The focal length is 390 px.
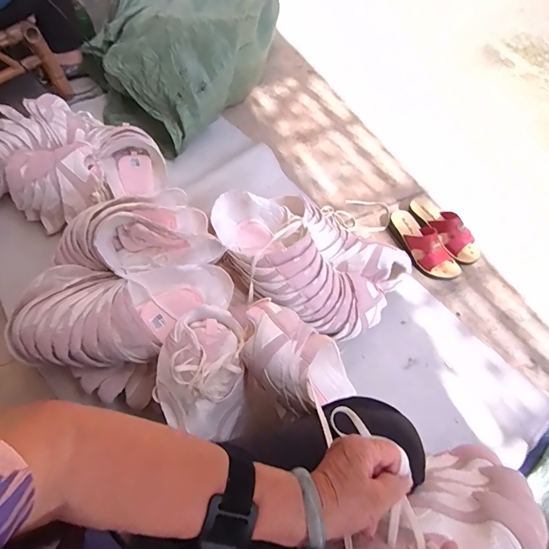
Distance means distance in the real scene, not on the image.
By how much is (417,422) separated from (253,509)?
1.952 ft

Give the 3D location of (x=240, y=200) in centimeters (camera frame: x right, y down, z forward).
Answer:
(-6.8, -14.7, 77.4)

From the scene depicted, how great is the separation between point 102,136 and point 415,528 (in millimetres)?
1028

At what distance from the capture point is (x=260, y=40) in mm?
1196

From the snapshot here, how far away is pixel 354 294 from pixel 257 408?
0.969ft

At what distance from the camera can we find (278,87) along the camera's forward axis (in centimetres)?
136.1

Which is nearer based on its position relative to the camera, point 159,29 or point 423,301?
point 423,301

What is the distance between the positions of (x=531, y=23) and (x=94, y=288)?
210.8 centimetres

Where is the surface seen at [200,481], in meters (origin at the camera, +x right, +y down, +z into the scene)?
(-0.051, 0.142, 0.267)

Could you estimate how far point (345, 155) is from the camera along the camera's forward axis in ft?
3.955

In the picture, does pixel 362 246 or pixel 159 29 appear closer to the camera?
pixel 362 246

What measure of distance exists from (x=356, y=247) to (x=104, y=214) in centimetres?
51.9

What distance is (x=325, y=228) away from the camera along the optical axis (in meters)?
0.850

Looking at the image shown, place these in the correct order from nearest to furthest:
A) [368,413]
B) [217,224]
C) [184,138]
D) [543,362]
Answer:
[368,413], [217,224], [543,362], [184,138]

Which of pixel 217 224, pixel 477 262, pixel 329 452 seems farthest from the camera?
pixel 477 262

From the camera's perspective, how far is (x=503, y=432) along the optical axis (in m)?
0.788

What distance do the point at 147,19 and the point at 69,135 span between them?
0.392 m

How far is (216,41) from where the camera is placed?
3.375ft

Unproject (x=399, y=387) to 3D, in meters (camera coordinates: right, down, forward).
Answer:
(0.263, 0.239, 0.820)

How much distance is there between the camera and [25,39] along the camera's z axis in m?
1.090

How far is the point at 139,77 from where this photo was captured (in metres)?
1.084

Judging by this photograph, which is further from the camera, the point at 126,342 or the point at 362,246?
the point at 362,246

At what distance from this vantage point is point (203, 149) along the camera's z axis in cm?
116.7
